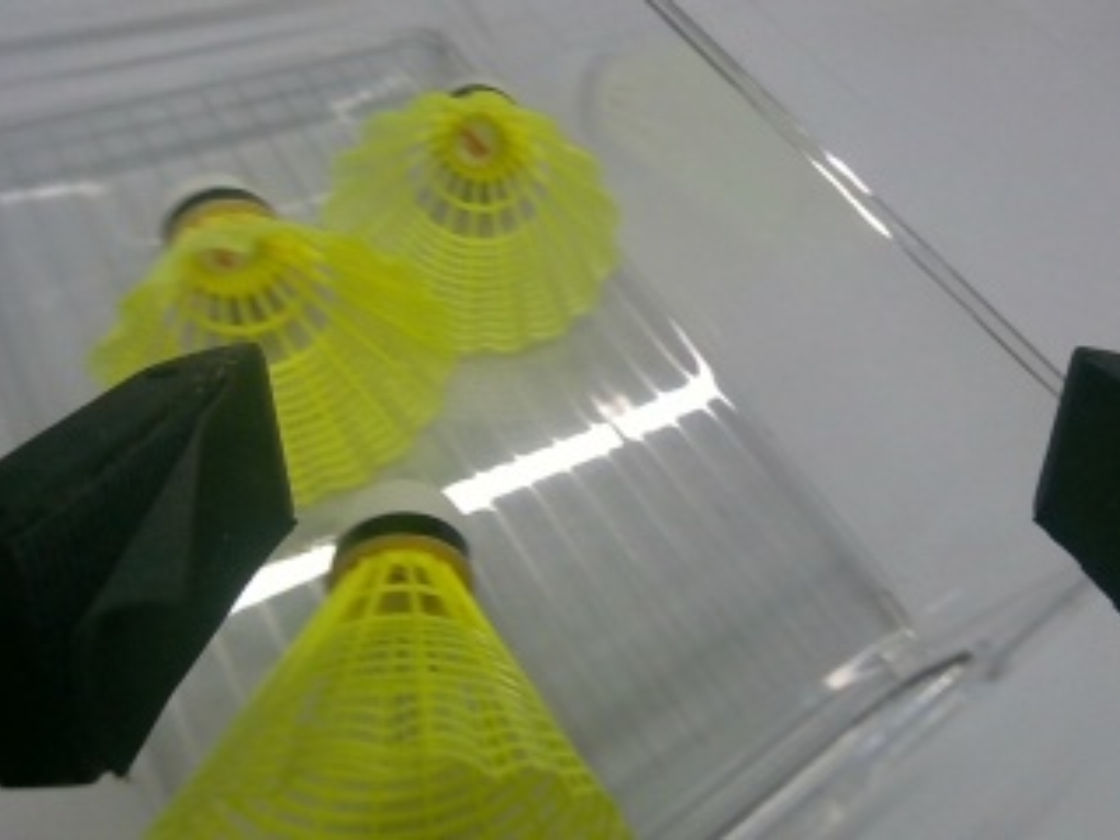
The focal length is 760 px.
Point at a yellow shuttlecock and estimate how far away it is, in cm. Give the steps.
Location: (470, 190)
Endpoints: (381, 116), (587, 310)
Span in the image = √((587 − 381)² + (310 − 116)²) = 283 px
Real span ≈ 7.4 cm
Distance from the camera = focal length × real span / span in the image = 760 × 7.4 / 283 = 19.9 cm
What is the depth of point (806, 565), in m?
0.184
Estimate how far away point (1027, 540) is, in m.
0.198
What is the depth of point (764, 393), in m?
0.209
